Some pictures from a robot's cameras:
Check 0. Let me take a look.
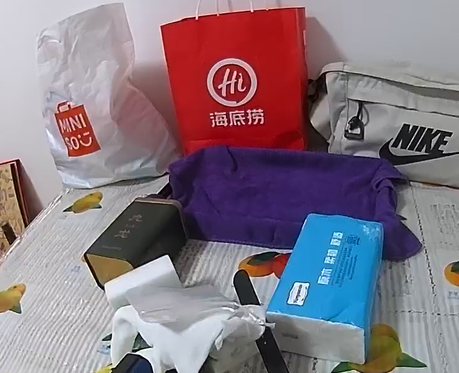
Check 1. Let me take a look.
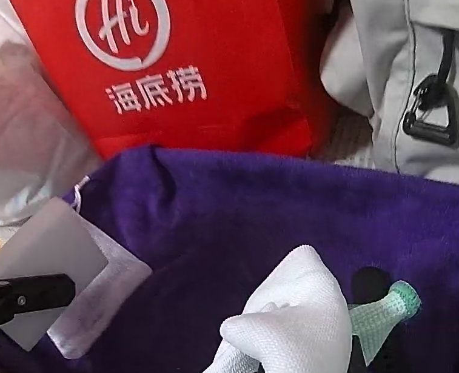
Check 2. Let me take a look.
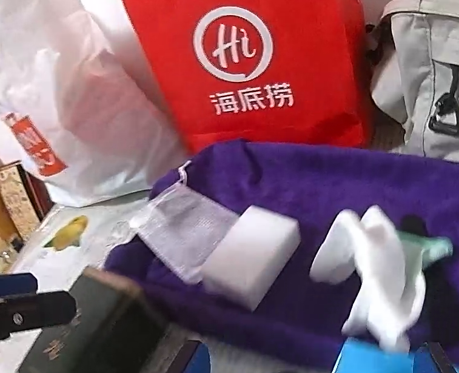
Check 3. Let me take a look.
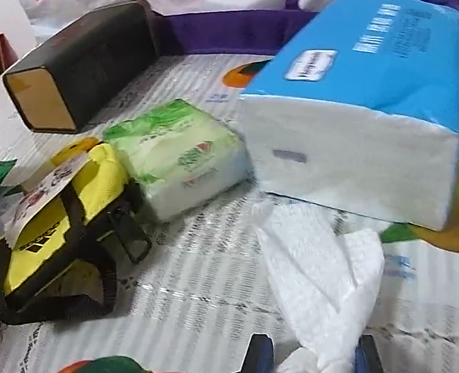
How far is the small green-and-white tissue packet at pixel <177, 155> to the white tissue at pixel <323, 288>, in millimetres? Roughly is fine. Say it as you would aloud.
eighty-eight millimetres

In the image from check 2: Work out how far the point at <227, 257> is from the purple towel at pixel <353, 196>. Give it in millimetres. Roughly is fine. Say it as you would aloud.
one hundred forty-one millimetres

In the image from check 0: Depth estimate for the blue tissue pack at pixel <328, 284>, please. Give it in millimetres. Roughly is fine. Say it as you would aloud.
three hundred fourteen millimetres

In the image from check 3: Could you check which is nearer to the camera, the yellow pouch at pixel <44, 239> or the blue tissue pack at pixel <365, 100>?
the blue tissue pack

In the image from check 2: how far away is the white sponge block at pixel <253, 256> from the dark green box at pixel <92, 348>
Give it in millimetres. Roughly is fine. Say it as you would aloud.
one hundred forty-six millimetres

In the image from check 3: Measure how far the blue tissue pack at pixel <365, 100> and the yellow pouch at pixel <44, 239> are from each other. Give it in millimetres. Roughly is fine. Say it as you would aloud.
one hundred fifty-one millimetres

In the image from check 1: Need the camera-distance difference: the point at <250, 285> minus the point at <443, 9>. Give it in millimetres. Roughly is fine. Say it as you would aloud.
seventy-four millimetres

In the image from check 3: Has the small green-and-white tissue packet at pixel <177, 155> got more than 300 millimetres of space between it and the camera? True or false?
false

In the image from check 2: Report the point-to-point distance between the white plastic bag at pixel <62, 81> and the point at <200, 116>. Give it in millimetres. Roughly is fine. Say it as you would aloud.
one hundred seventy-two millimetres

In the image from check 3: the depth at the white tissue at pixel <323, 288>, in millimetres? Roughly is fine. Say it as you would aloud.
one hundred twenty-six millimetres

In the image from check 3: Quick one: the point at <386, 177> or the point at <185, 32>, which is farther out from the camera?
the point at <185, 32>

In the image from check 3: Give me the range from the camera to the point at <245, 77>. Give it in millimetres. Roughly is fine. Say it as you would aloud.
two hundred seventy-four millimetres

